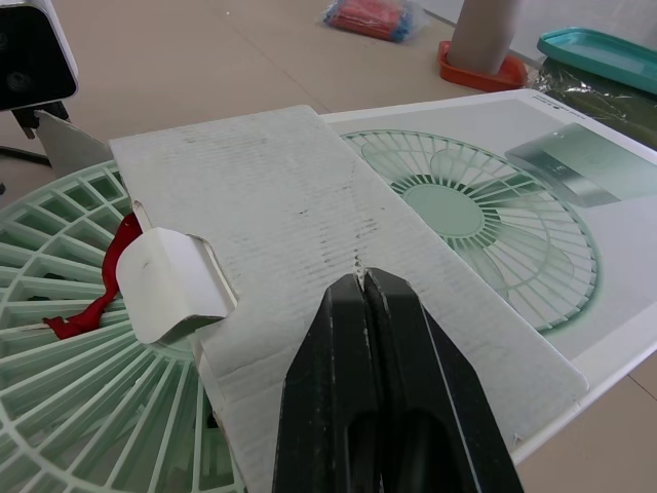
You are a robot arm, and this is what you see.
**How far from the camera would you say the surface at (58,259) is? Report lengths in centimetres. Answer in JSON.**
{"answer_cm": 11.9}

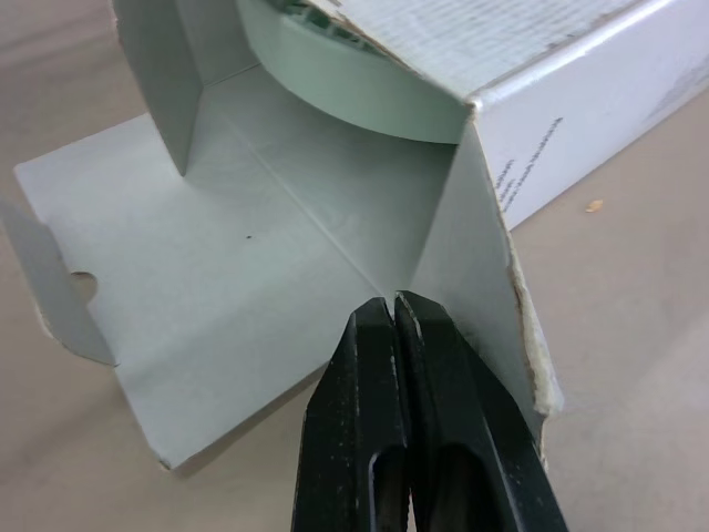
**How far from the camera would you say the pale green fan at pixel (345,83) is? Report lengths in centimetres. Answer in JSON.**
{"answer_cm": 11.4}

